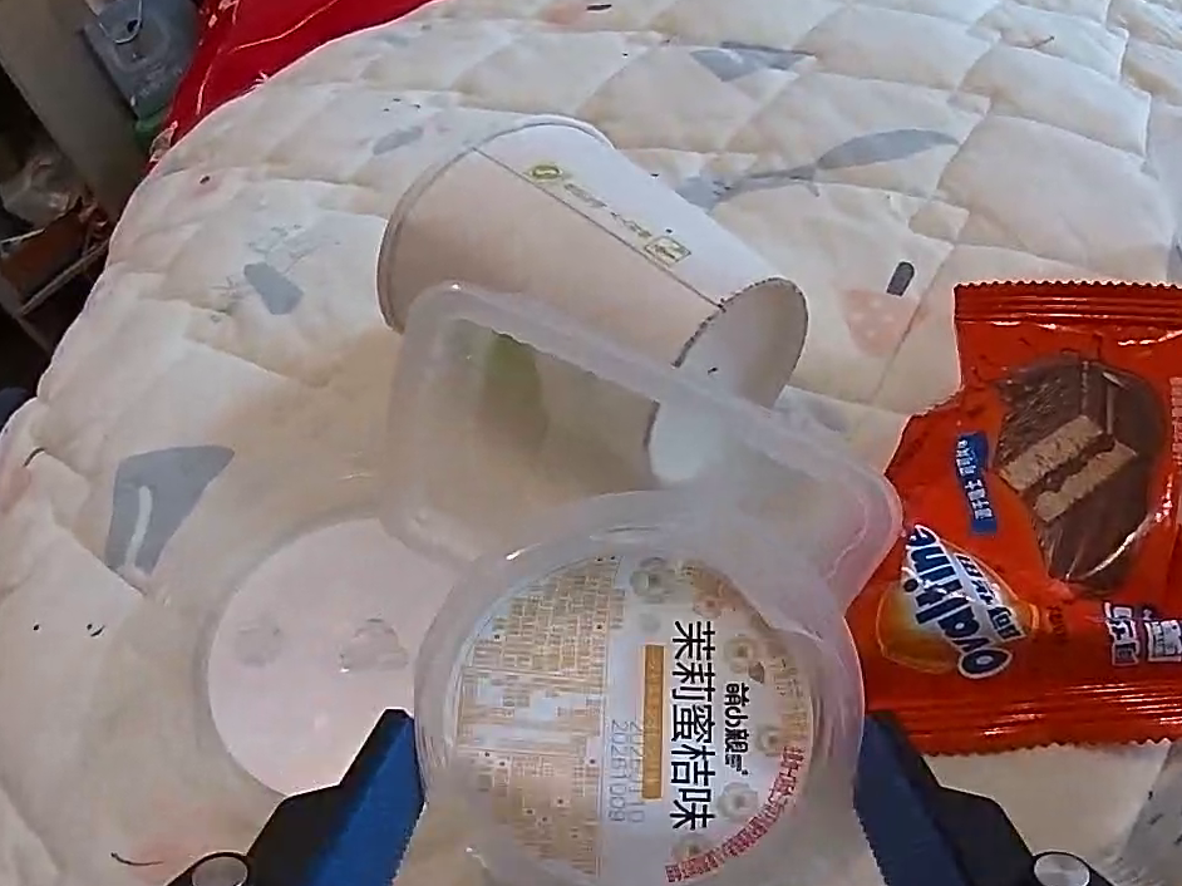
To place the white paper cup near <541, 213> at the orange snack wrapper near <1043, 604>, the robot would have to move it horizontally to the right in the image.
Compared with the orange snack wrapper near <1043, 604>, the printed label near <631, 717> sits to the left in the photo.
Looking at the image, the white paper cup near <541, 213> is positioned relative to the printed label near <631, 717> in this vertical direction: up.
The vertical direction in the picture that takes the white paper cup near <541, 213> to the orange snack wrapper near <1043, 604> is down.
